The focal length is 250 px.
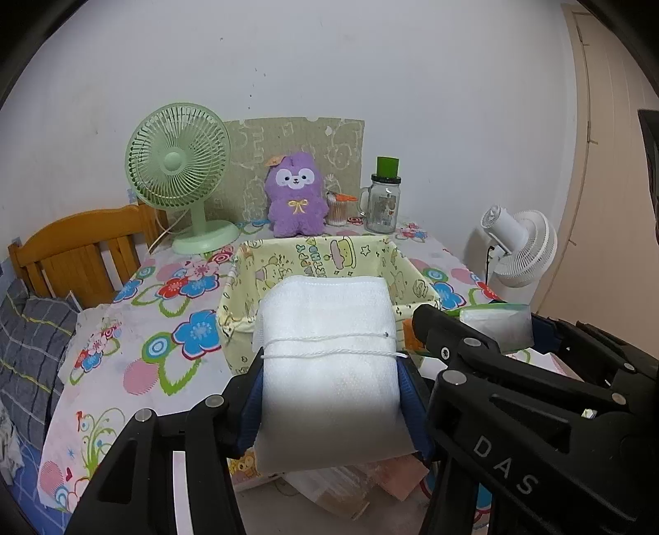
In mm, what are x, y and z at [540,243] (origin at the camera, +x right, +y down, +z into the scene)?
(639, -136, 575)

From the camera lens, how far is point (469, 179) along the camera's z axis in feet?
2.326

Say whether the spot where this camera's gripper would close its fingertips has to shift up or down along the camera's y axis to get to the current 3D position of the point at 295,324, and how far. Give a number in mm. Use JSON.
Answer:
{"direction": "up", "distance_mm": 19}

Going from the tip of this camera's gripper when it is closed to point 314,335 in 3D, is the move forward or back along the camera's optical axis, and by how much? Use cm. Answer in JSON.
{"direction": "back", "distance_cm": 2.7}

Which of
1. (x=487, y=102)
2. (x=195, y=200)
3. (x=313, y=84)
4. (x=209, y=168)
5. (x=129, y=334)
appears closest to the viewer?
(x=129, y=334)

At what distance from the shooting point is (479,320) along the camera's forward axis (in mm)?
102

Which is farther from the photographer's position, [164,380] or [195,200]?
[195,200]

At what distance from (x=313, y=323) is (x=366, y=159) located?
65.1 cm

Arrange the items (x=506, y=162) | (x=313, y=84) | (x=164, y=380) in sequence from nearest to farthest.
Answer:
(x=164, y=380) → (x=313, y=84) → (x=506, y=162)

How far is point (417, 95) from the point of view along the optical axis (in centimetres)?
53.7

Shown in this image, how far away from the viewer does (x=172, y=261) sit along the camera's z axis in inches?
18.33

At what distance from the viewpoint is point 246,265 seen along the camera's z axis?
0.963 feet

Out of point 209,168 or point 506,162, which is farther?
point 506,162

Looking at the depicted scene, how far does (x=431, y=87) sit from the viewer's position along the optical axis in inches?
20.54

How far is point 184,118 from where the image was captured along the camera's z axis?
12.47 inches

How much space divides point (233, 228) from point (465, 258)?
0.821 metres

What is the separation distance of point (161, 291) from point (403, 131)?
713 mm

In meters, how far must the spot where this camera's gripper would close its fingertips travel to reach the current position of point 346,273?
0.220

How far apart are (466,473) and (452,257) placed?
1.777 ft

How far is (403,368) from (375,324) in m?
0.024

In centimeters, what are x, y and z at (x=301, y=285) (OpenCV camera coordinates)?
(-1.4, -0.1, 11.8)

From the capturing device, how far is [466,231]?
819mm

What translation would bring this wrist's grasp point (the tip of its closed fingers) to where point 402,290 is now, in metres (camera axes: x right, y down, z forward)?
(0.080, -0.032, 0.151)

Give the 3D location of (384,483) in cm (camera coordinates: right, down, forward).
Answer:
(4.2, 15.6, 15.4)

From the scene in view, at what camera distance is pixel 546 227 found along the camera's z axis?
1.855ft

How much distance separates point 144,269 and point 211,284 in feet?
0.635

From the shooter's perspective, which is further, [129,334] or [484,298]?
[484,298]
